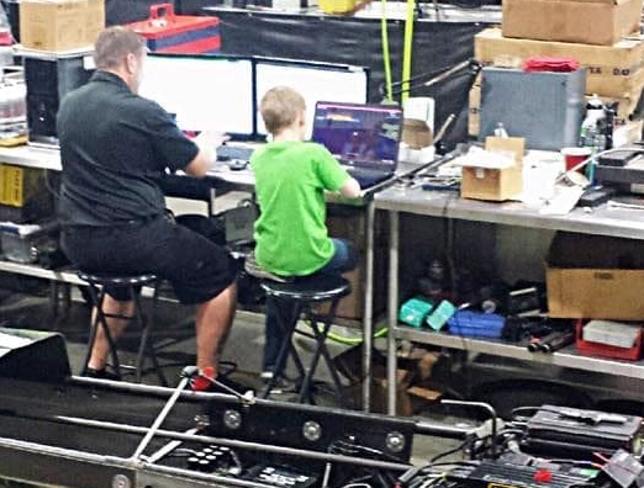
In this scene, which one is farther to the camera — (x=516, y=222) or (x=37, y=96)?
(x=37, y=96)

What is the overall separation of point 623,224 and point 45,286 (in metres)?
2.73

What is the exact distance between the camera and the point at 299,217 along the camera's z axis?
4.11 m

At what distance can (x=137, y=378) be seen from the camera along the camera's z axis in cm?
464

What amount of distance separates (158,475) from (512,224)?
2227 millimetres

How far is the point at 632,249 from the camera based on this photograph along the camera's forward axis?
4.52 meters

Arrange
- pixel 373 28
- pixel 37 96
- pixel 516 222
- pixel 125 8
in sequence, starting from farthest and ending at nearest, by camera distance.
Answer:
1. pixel 125 8
2. pixel 373 28
3. pixel 37 96
4. pixel 516 222

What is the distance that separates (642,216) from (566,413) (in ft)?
5.63

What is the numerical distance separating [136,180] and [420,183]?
91cm

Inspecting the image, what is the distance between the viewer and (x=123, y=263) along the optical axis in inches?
174

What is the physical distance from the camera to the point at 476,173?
165 inches

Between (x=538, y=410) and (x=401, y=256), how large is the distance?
218 cm

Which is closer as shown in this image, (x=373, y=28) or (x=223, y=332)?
(x=223, y=332)

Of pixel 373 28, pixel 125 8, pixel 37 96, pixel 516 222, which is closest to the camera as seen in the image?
pixel 516 222

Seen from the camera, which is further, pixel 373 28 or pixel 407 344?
pixel 373 28

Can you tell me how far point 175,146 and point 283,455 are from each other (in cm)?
209

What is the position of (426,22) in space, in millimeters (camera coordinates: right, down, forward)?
(449, -956, 6033)

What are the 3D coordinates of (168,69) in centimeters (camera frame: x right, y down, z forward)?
(-56, -64, 504)

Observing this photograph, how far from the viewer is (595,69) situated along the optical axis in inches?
194

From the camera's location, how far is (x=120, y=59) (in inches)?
174

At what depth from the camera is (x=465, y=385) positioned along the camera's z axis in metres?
4.75

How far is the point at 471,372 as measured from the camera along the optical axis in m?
4.85

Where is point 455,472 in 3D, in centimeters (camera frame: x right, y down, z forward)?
(22, 38, 227)
